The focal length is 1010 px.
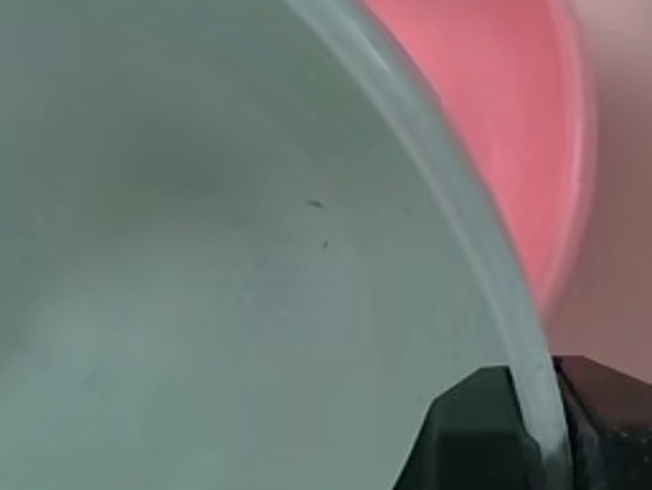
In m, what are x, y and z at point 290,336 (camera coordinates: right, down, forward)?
(-0.004, 0.011, 0.123)

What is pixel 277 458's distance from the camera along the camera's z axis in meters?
0.129

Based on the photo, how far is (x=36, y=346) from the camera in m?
0.141

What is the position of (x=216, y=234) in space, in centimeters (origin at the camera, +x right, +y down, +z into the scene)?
(-1.3, -0.1, 12.4)

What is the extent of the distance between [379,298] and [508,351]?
0.033 meters

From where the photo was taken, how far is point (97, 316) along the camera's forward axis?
0.445 feet

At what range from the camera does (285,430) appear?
0.127 m

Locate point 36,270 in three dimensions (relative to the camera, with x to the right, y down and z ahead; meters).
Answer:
(-0.038, 0.004, 0.136)

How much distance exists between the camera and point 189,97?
11.4cm

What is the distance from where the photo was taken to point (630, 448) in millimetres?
72

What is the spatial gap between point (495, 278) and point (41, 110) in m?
0.066

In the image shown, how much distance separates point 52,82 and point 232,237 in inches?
1.06

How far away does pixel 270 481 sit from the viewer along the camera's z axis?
0.130 meters

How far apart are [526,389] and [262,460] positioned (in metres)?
0.058

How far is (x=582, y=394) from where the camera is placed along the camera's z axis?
80 mm

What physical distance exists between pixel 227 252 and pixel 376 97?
0.053 m

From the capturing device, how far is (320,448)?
125 mm

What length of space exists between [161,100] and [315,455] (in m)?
0.047
